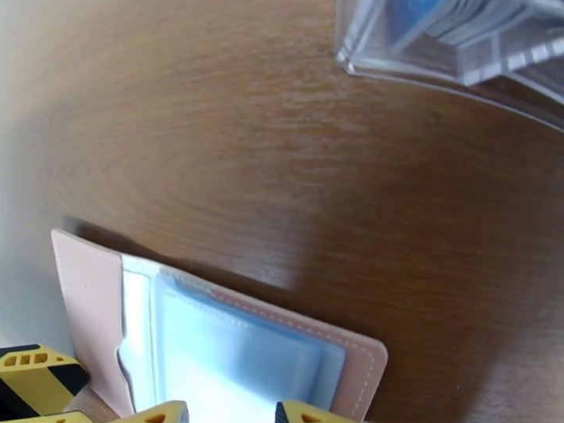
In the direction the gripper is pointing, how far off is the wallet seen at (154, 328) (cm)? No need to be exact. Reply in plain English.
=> For the fingertips to be even with the wallet seen at (154, 328), the arm must advance 4 centimetres.
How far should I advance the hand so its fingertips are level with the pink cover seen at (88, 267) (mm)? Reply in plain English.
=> The forward distance from the fingertips along the gripper's pointing direction to the pink cover seen at (88, 267) is 69 millimetres.
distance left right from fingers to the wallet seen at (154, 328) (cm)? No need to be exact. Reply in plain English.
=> The left-right offset of the wallet seen at (154, 328) with respect to the end effector is 4 centimetres left.
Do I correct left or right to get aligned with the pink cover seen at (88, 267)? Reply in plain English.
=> From the hand's current position, the pink cover seen at (88, 267) is to the left.
